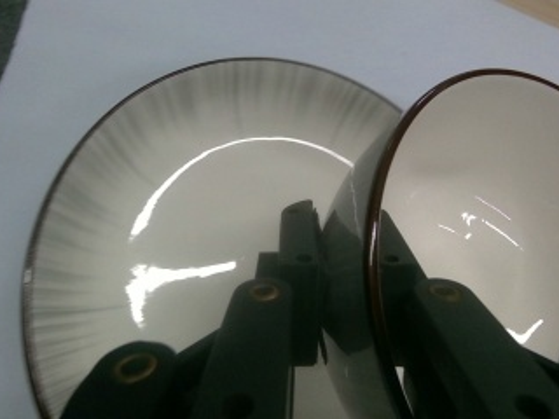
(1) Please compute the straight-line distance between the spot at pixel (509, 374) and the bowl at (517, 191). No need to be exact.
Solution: 12 cm.
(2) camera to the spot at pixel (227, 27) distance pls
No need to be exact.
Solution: 20 cm.
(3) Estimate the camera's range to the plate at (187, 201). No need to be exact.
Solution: 16 cm.
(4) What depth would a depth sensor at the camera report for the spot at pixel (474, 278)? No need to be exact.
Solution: 16 cm.
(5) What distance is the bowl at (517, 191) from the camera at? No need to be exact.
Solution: 15 cm.
